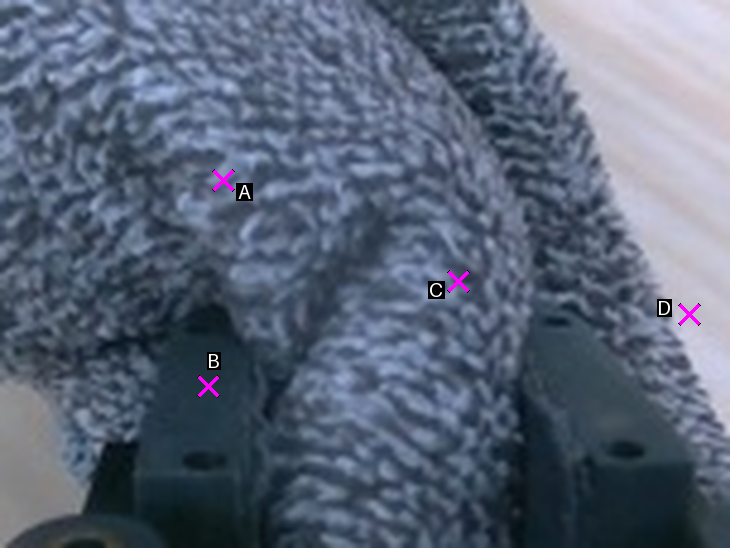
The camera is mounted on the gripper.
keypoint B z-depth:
8.0 cm
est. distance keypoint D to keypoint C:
10.0 cm
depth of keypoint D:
17.6 cm
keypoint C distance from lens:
8.7 cm
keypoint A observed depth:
8.4 cm
